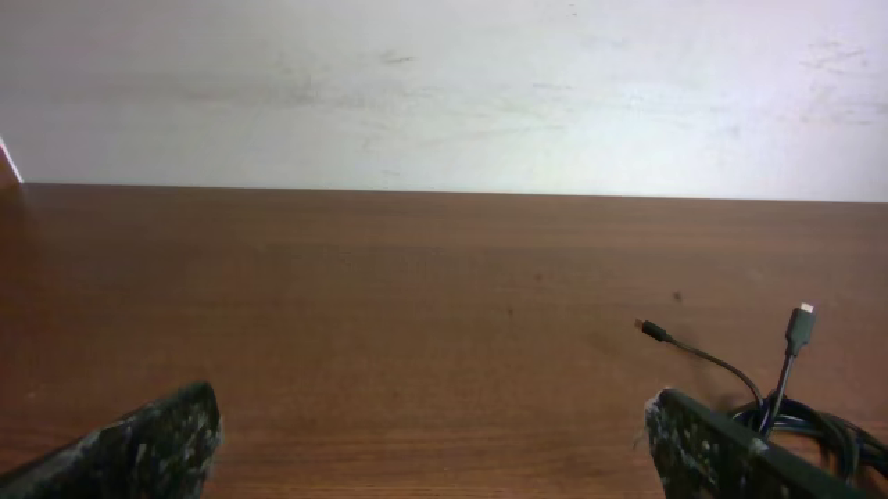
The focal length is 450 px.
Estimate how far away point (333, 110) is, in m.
0.57
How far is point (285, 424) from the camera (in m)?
0.29
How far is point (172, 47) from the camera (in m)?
0.53
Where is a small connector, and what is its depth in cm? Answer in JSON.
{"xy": [799, 327], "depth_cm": 30.0}
